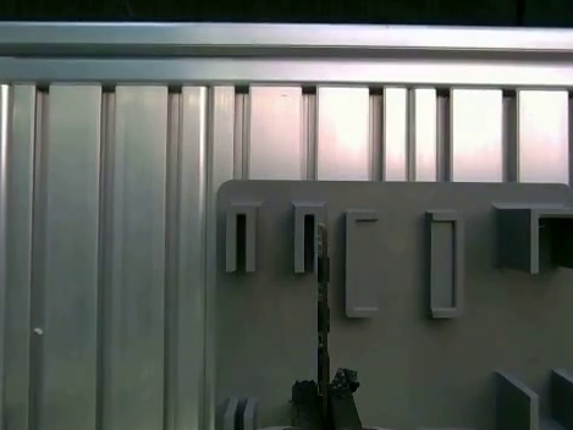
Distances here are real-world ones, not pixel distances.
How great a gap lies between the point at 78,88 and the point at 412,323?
0.777ft

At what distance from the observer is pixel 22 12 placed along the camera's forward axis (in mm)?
1061

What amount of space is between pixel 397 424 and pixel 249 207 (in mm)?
150

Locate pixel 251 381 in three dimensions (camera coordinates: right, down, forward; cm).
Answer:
(-2.0, 9.5, 27.8)

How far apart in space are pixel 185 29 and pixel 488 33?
0.583 feet

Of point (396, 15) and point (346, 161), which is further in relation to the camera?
point (396, 15)

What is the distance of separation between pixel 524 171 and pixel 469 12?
0.938 m

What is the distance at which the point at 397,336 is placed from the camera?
277 millimetres

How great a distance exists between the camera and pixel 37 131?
28.4 centimetres

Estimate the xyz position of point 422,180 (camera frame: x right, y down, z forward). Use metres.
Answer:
(0.079, -0.020, 0.280)

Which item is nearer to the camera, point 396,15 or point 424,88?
point 424,88

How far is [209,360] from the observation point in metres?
0.284

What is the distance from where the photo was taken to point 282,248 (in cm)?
27.6

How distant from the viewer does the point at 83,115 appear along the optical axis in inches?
11.11

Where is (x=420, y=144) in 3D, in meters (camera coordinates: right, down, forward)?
(0.078, -0.041, 0.281)

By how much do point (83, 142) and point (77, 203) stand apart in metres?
0.036

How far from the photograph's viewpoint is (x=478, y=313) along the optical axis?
276 millimetres

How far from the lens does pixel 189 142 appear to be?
0.282m

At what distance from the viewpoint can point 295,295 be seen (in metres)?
0.277

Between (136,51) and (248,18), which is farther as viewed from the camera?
(248,18)

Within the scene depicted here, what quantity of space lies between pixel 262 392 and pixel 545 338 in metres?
0.165
